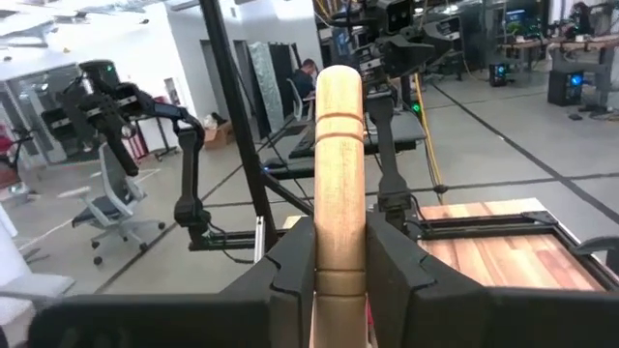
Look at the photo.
From this vantage point, how far off is pixel x=189, y=51? Answer: About 5.71 m.
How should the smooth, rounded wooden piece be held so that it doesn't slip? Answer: Grip it firmly and evenly from both sides, keeping it steady as it moves.
Is the point near x=338, y=145 farther from the camera than pixel x=527, y=148, or is it the other way around? Answer: Pixel x=527, y=148 sits farther back.
Could you estimate how far pixel x=270, y=54 is from the camera? Answer: The camera is 5.52 m from pixel x=270, y=54.
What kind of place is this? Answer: A robotics lab or workshop
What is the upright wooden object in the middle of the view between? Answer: It is between the two black gripper fingers.
How long would a straight line from pixel x=450, y=164 to pixel x=214, y=155 be? Answer: About 3.77 m apart.
